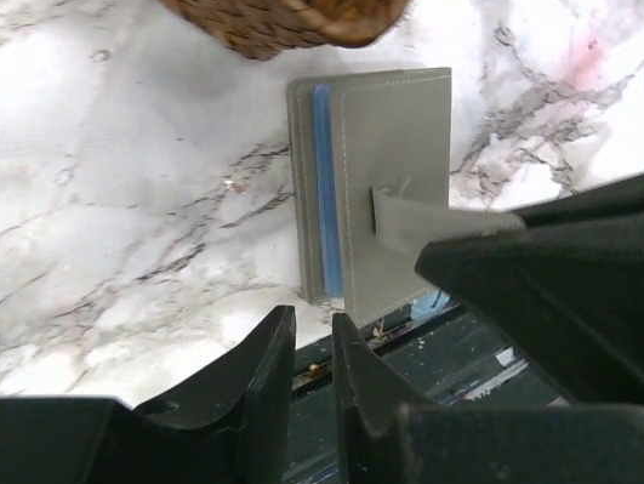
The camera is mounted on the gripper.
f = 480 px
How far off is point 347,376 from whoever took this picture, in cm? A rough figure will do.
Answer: 9 cm.
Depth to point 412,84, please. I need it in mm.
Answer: 201 mm.
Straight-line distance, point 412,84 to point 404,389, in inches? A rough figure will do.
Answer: 6 in.
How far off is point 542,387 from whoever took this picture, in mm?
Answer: 352 mm.
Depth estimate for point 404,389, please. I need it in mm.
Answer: 83 mm.
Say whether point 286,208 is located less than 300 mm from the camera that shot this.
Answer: Yes.
